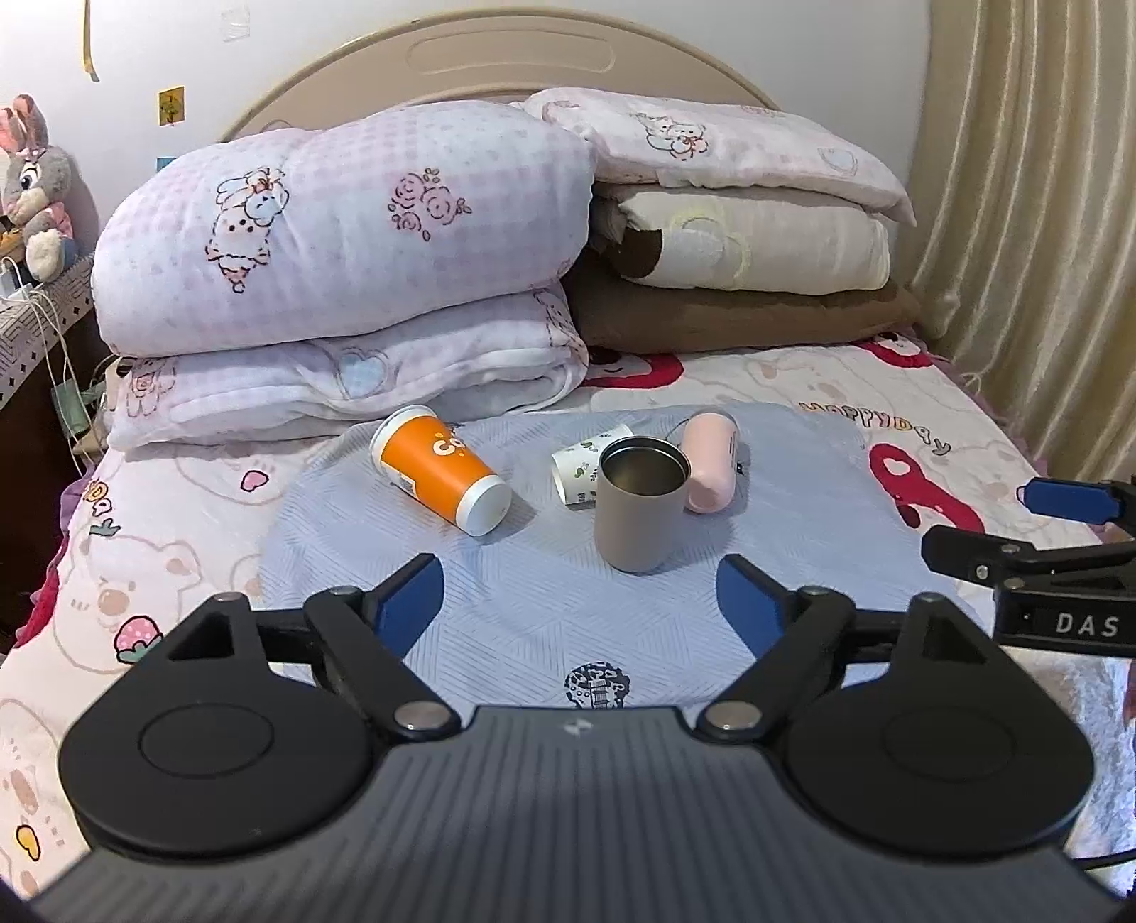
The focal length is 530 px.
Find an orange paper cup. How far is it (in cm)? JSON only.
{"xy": [416, 450], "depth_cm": 48.9}
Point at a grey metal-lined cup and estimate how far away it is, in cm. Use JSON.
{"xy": [645, 476], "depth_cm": 45.8}
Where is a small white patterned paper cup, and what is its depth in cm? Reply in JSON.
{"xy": [577, 463], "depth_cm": 50.7}
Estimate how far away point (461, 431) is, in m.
0.613
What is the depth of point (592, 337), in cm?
74.6
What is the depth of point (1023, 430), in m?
0.844
